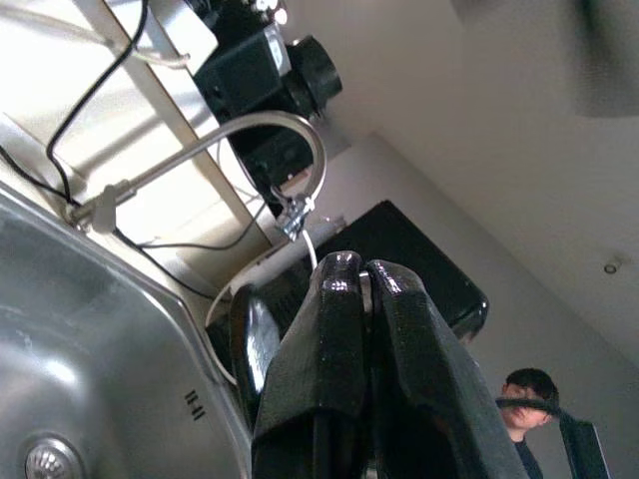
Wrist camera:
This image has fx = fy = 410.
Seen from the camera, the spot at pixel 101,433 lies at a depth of 0.588 m.
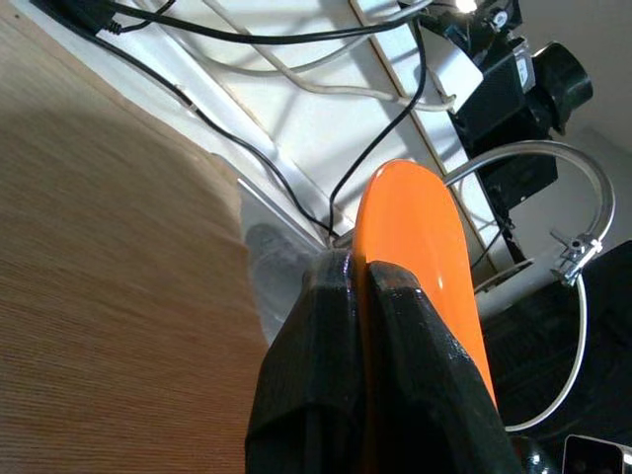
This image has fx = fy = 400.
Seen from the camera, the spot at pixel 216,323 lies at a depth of 0.247 m.
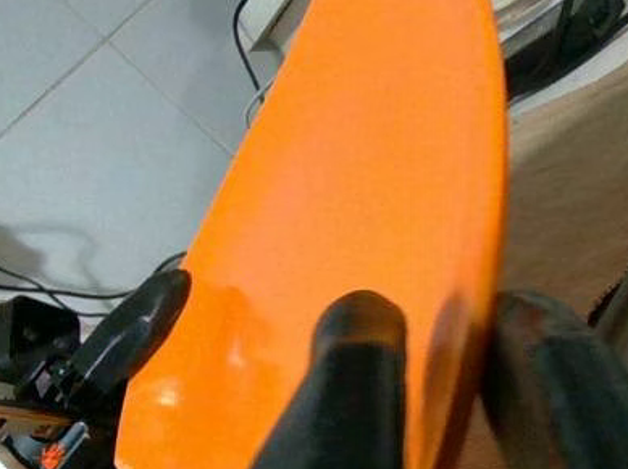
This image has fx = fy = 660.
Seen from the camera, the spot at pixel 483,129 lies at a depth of 0.093 m.
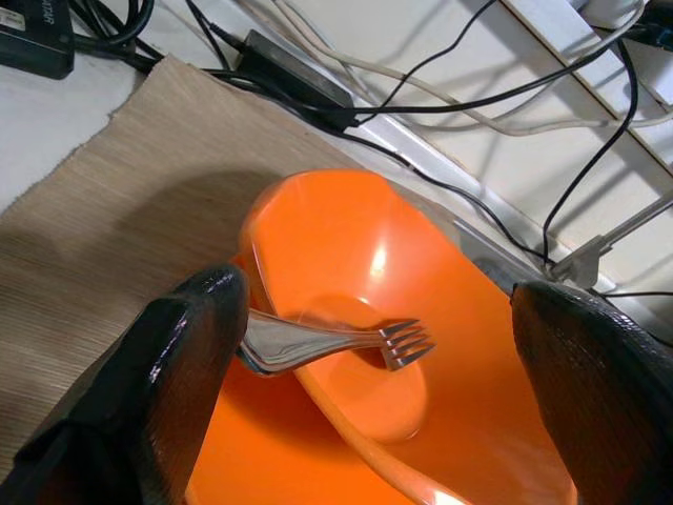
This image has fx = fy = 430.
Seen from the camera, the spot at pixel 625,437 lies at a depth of 0.064 m.
